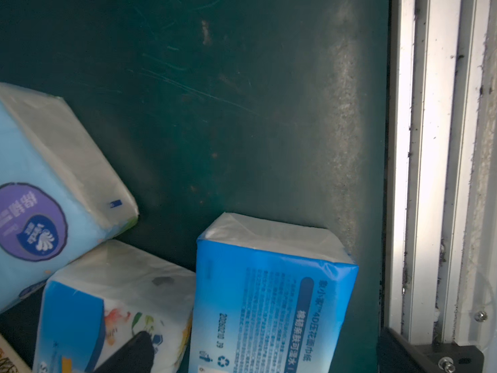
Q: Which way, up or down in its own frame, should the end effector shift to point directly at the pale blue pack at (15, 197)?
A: Up.
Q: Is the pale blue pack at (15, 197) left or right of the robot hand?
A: Left.
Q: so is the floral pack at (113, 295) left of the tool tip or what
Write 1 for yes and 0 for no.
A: 1
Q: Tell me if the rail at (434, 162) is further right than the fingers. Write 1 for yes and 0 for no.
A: 1
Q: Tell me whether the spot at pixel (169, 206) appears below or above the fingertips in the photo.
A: Above.
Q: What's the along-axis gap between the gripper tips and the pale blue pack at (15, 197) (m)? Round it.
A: Roughly 0.06 metres.
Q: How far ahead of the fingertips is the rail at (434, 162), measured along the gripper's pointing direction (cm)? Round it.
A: Roughly 11 centimetres.
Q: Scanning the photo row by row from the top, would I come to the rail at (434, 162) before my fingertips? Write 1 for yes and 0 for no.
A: 1.
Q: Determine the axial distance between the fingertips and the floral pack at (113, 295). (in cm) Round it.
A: Roughly 4 centimetres.
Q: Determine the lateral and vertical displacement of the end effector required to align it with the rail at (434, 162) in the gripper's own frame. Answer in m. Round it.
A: Right by 0.13 metres, up by 0.03 metres.
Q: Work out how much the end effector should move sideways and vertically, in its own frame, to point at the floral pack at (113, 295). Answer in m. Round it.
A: Left by 0.09 metres, down by 0.02 metres.
